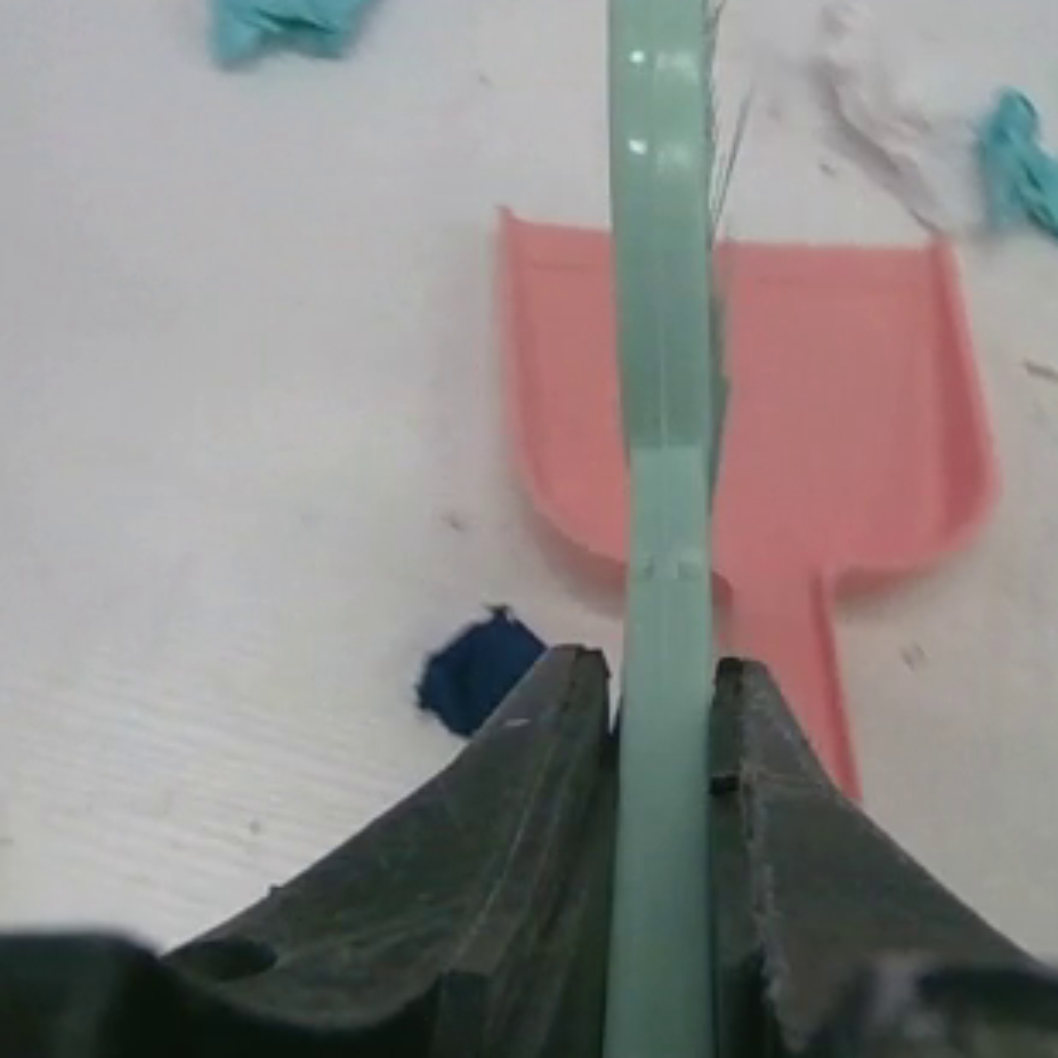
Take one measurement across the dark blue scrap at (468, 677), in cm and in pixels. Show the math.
Physical size ≈ 3.2 cm
Edge pixels: (436, 714), (517, 621)
Size in pixels = √((517 - 436)² + (714 - 621)²) = 123 px
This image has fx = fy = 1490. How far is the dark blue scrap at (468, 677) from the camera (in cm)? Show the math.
Depth = focal length × physical size / size in pixels = 1490 × 3.2 / 123 = 38.8 cm
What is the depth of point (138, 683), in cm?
38.7
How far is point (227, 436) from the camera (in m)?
0.416
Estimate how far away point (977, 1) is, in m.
0.533
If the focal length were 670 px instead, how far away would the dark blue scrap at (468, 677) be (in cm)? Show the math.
Depth = focal length × physical size / size in pixels = 670 × 3.2 / 123 = 17.4 cm
